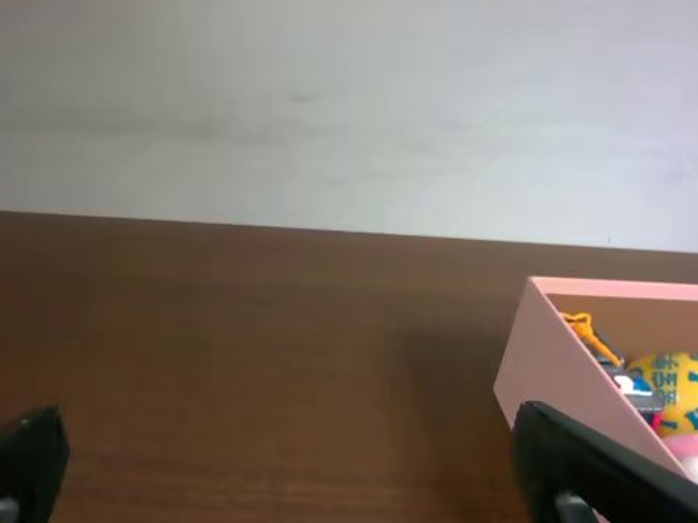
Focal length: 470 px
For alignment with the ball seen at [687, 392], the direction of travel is right.
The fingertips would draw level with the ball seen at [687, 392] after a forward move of 6.0 inches.
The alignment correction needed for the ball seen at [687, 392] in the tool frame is 9.6 inches to the right and 5.0 inches down.
